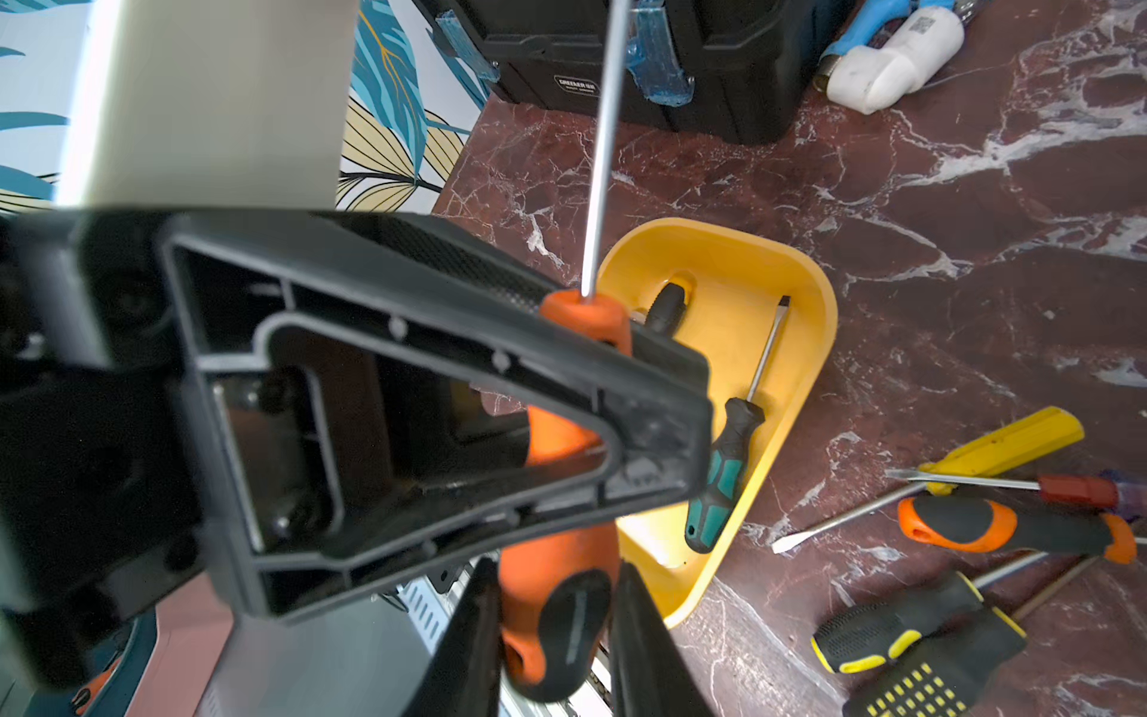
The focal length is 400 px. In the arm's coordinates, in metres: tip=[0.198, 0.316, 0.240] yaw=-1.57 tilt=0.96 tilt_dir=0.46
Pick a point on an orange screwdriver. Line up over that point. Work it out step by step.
Orange screwdriver: at (559, 571)
Where the gripper would land: (566, 582)
Error right in the picture ≈ 0.012 m
Error up in the picture ≈ 0.005 m
Picture right, in the arm's axes = (cos(yaw), sin(yaw)) = (cos(-1.57), sin(-1.57)) = (0.001, -1.000)
Picture up, in the arm's axes = (-sin(yaw), cos(yaw)) = (1.000, 0.001)
Move = error right × picture right + error up × picture up = 0.012 × (0.001, -1.000) + 0.005 × (1.000, 0.001) = (0.005, -0.012) m
Target = tip + move = (0.198, 0.316) + (0.005, -0.012) = (0.203, 0.304) m
Length of the move = √(0.005² + (-0.012)²) = 0.013 m
Lined up already (within 0.02 m)? 0.013 < 0.02, so yes
